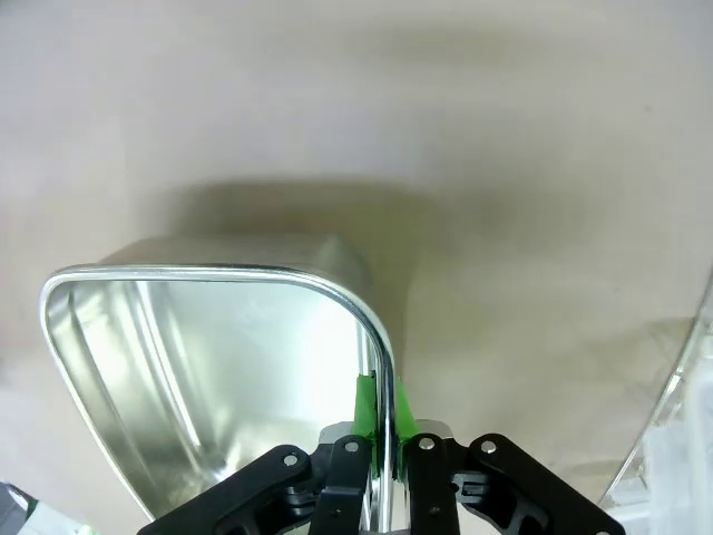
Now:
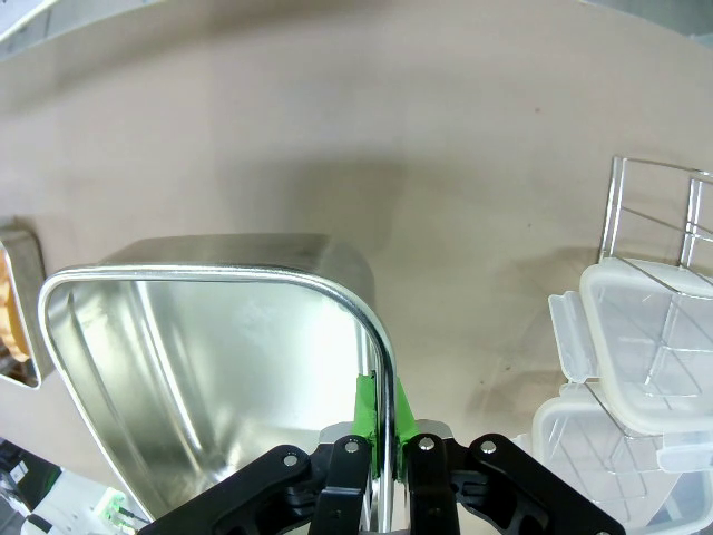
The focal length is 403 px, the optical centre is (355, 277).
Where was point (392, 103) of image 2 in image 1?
[409, 82]
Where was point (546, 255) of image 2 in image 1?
[630, 331]
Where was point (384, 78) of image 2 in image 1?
[395, 39]
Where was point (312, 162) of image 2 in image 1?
[272, 183]
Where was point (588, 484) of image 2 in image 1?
out of view
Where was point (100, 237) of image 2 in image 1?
[18, 279]
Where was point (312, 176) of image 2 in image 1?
[273, 207]
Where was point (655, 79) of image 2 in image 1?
out of view
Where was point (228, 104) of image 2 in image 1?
[144, 92]
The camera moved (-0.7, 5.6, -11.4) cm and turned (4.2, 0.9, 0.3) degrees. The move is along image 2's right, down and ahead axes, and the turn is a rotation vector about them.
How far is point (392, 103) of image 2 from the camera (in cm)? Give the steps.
In image 1: (409, 82)
Lens distortion: too large to triangulate
Depth ≈ 26.8 cm
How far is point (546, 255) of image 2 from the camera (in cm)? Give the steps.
In image 1: (630, 331)
Lens distortion: too large to triangulate
Depth ≈ 28.7 cm
